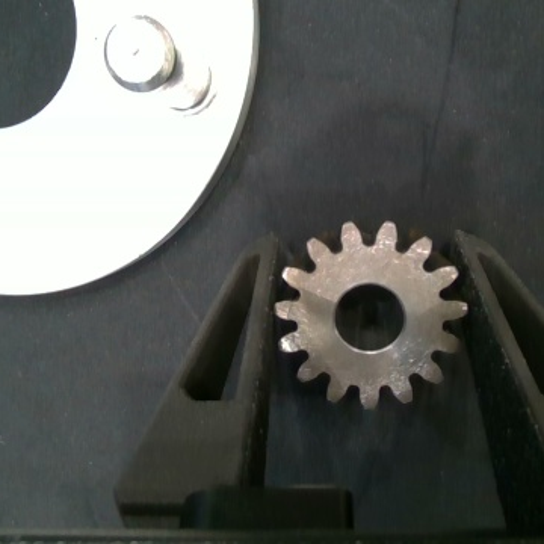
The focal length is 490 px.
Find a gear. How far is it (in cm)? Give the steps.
Location: (363, 265)
Edges: (354, 385), (389, 223)
Apparent size = √((389 − 354)² + (385 − 223)²) = 166 px
True size ≈ 3.9 cm
Distance from the camera = focal length × true size ÷ apparent size = 490 × 3.9 ÷ 166 = 11.5 cm
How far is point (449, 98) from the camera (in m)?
0.121
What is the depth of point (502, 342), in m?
0.087
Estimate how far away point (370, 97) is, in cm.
12.3
